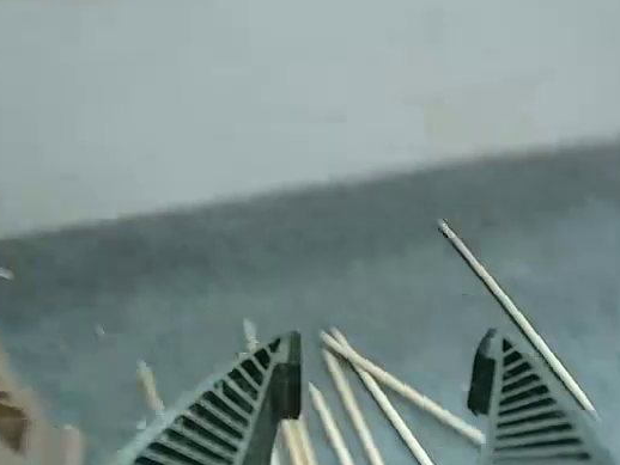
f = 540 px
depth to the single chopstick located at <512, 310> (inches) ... 14.7
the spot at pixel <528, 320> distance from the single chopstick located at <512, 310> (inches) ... 0.5
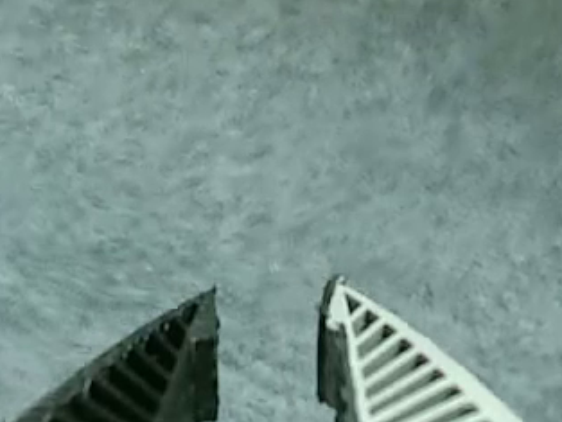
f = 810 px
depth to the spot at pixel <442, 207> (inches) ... 8.9
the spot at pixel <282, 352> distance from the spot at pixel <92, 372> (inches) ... 3.9
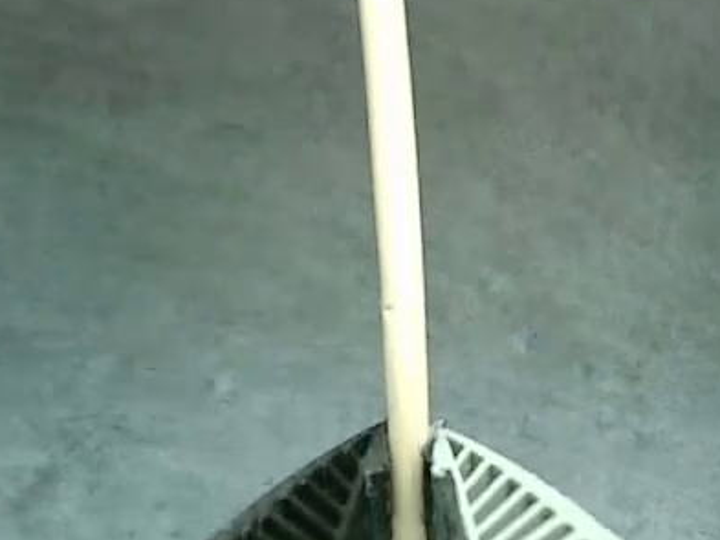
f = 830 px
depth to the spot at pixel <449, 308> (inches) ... 11.0
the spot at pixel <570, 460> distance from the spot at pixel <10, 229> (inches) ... 8.6
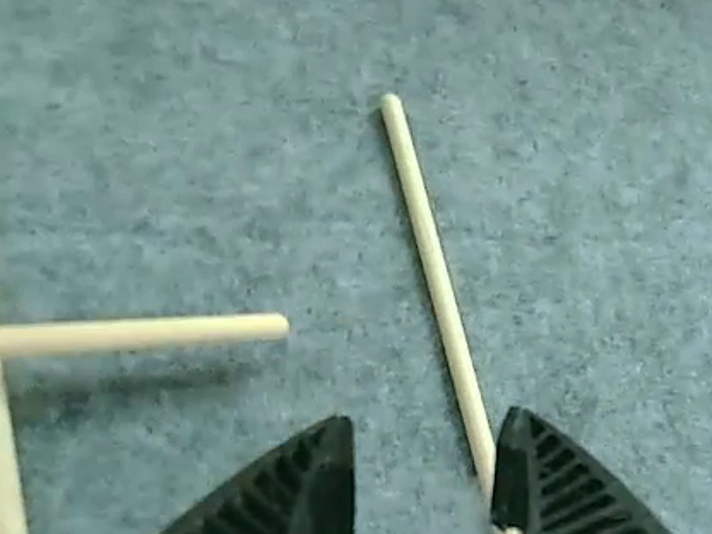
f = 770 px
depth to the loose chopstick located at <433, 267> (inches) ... 7.9
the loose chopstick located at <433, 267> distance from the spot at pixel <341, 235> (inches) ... 1.0
